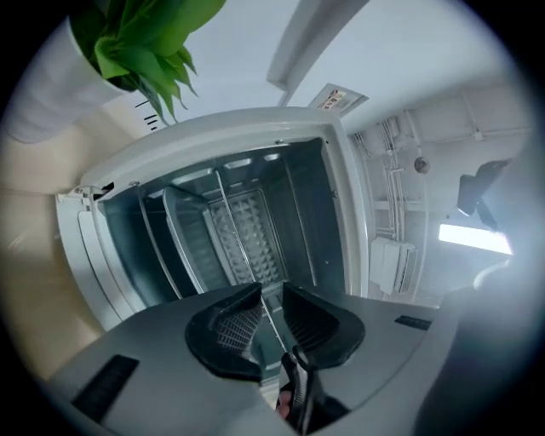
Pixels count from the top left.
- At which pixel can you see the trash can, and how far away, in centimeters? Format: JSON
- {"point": null, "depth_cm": null}
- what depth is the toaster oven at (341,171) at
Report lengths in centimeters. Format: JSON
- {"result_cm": 11.2}
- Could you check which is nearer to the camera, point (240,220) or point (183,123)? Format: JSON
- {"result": "point (183,123)"}
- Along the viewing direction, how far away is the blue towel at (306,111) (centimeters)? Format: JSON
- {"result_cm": null}
